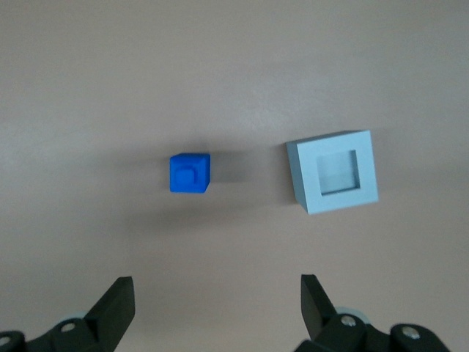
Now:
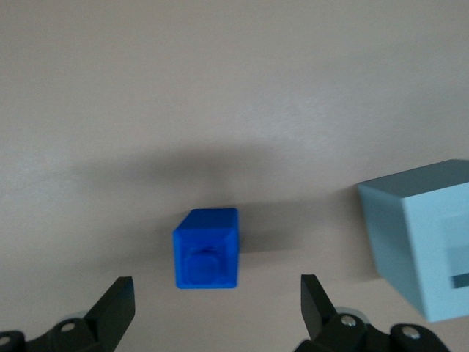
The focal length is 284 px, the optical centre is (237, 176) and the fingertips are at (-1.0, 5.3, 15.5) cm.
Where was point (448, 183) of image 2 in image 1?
[324, 138]
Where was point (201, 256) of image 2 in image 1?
[184, 170]
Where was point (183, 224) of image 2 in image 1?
[174, 156]
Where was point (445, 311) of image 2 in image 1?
[316, 207]
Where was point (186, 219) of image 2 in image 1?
[176, 155]
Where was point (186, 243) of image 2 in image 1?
[176, 164]
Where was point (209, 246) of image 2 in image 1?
[190, 166]
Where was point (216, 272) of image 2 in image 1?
[194, 181]
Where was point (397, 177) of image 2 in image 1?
[308, 137]
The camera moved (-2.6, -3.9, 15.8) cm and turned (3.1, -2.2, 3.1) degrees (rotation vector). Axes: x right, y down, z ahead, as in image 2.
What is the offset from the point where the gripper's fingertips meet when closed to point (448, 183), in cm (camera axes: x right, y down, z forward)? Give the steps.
Match in image 1: (324, 138)
Lens distortion: small
Without the rotation = (324, 138) rotated by (-3.1, 2.2, -3.1) degrees = (334, 148)
Parallax in x = 334 - 448 = -114 px
Pixels from centre = 334 - 237 = 97 px
Depth = (focal length × move right - pixels from centre × move ahead) / parallax = (284 × (-2.6) - 97 × 15.8) / (-114) = (-738.4 - 1532.6) / (-114) = -2271 / (-114) = 19.9 cm
Right of the camera ≈ 15.0 cm
Down from the camera ≈ 0.5 cm
Offset = (right, down, depth) - fingertips = (15.0, 0.5, 19.9) - (-1.0, 5.3, 15.5) = (16.0, -4.8, 4.4) cm
Between the fingers? no
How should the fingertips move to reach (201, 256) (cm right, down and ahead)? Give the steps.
Match in image 1: (184, 170)
Lens distortion: small
Without the rotation = (184, 170) rotated by (-3.1, 2.2, -3.1) degrees = (195, 188)
Parallax in y = 188 - 256 = -68 px
Pixels from centre = 188 - 176 = 12 px
Depth = (focal length × move down - pixels from centre × move ahead) / parallax = (284 × (-3.9) - 12 × 15.8) / (-68) = (-1107.6 - 189.6) / (-68) = -1297.2 / (-68) = 19.1 cm
Right of the camera = (x - centre x) × depth / focal length = (201 - 237) × 19.1 / 284 = -2.4 cm
Down from the camera = (y - centre y) × depth / focal length = (256 - 176) × 19.1 / 284 = 5.4 cm
Offset = (right, down, depth) - fingertips = (-2.4, 5.4, 19.1) - (-1.0, 5.3, 15.5) = (-1.4, 0.1, 3.6) cm
Between the fingers? no
